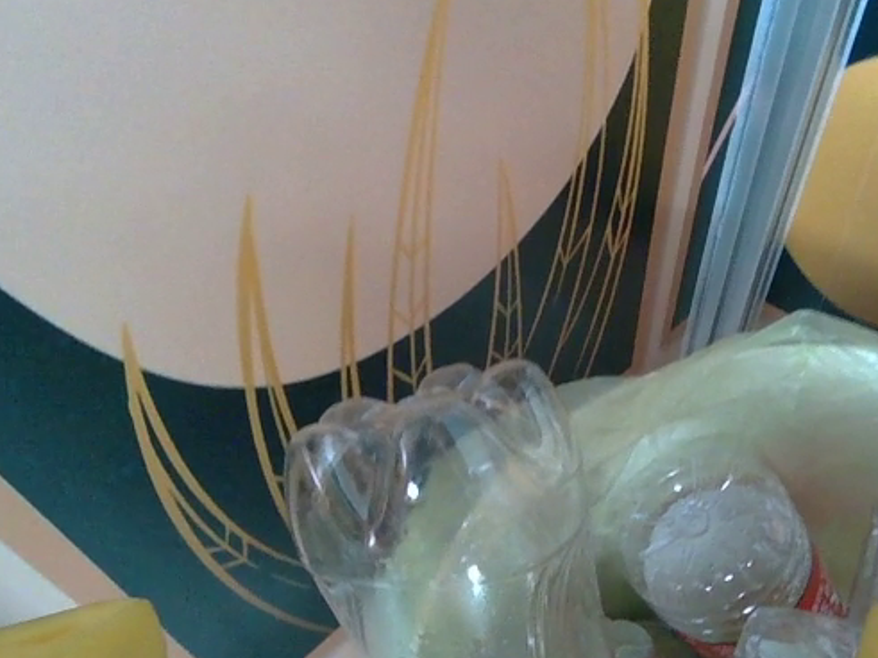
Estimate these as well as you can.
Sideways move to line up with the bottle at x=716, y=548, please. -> 0.073 m to the right
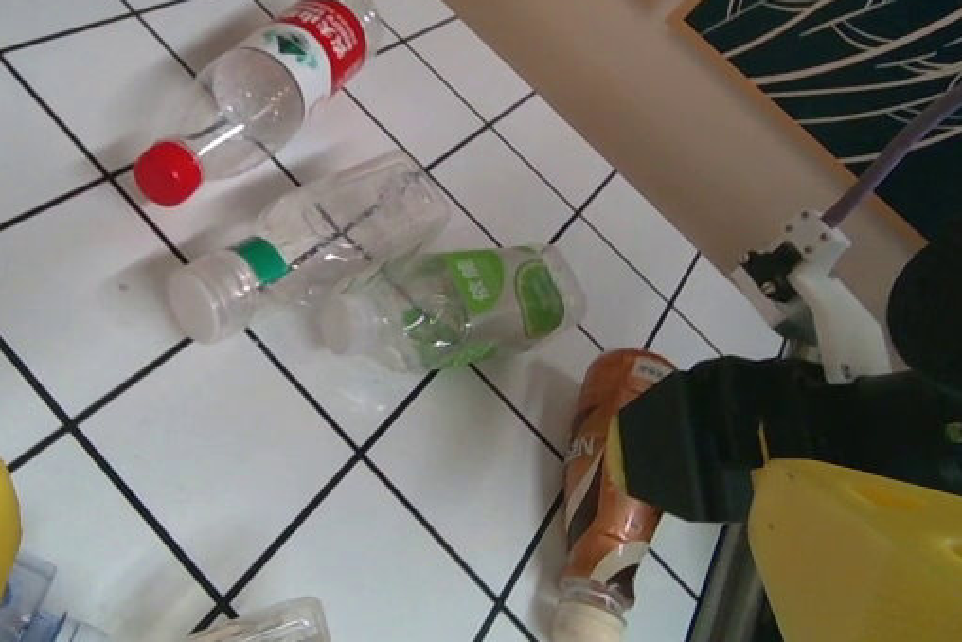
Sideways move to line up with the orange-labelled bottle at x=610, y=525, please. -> 0.119 m to the right
